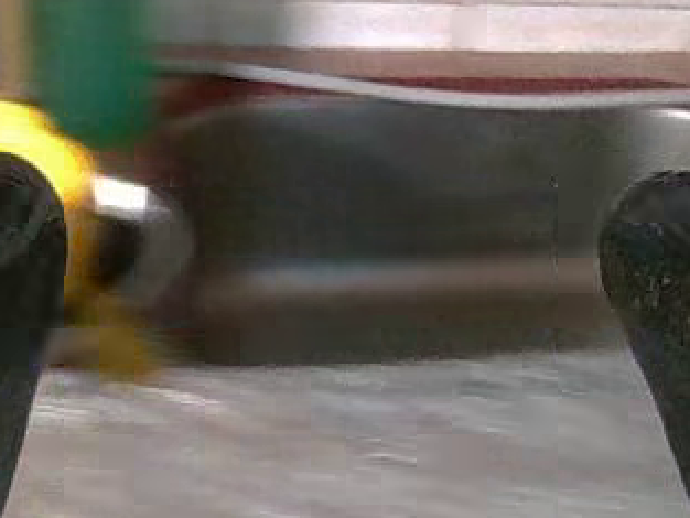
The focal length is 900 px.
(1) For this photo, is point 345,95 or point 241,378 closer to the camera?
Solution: point 241,378
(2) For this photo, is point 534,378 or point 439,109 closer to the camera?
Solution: point 534,378
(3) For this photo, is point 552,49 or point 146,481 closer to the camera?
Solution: point 146,481
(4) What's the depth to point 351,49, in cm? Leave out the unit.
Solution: 64.4
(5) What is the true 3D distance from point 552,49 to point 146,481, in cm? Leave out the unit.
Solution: 54.0
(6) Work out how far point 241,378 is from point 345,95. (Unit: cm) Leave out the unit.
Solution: 33.9
